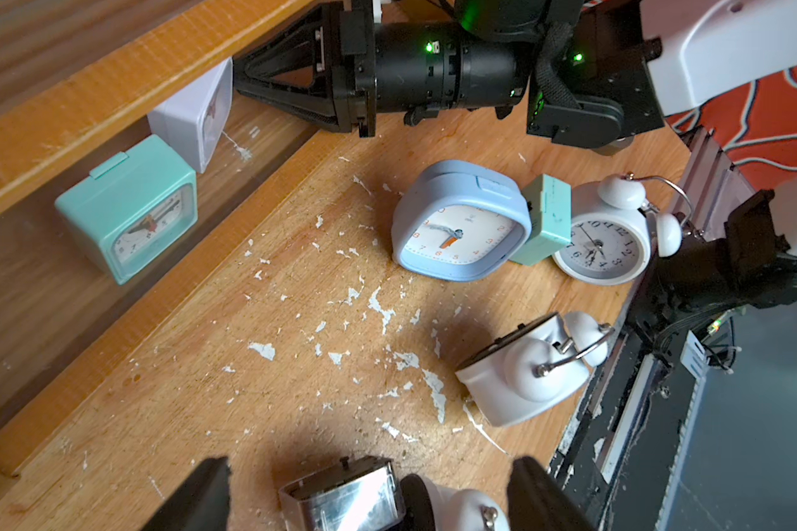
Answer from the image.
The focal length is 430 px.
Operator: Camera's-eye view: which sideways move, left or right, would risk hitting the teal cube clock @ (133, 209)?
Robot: Left
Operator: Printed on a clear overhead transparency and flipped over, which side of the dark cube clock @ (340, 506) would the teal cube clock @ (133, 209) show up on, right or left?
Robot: Right
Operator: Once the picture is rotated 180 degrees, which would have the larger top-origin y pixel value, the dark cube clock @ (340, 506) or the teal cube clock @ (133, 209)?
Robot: The teal cube clock
